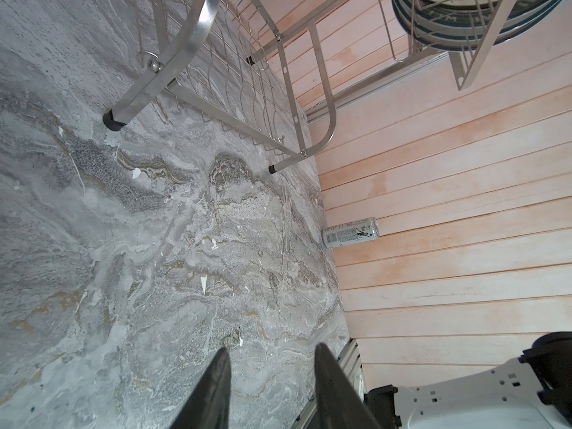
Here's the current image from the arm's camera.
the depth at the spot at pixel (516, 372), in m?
0.338 meters

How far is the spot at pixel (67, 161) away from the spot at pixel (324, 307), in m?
0.552 meters

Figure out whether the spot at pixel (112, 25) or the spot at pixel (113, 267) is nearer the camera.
the spot at pixel (113, 267)

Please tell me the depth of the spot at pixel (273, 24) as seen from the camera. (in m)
0.471 meters

